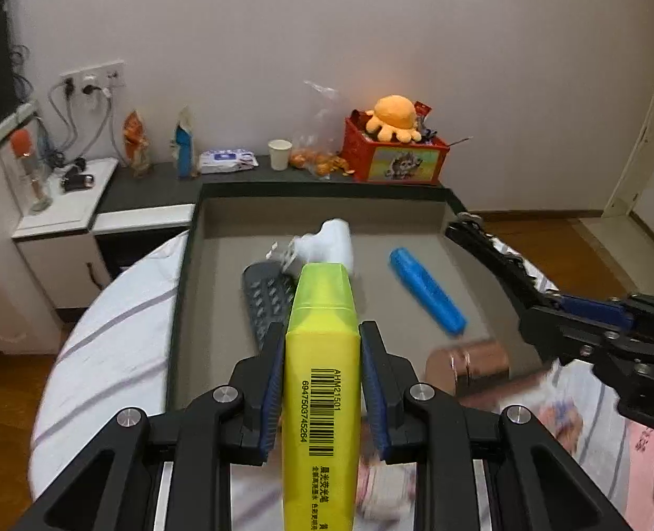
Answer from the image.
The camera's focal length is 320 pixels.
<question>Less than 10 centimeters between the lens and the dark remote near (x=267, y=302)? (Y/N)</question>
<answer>N</answer>
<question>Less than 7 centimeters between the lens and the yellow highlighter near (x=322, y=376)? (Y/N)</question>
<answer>N</answer>
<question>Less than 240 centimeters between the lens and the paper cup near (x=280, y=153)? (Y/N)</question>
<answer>Y</answer>
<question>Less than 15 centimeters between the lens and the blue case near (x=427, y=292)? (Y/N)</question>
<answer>N</answer>
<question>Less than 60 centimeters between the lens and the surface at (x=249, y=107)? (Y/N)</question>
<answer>N</answer>
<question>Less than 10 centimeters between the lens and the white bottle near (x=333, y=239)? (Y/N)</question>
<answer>N</answer>
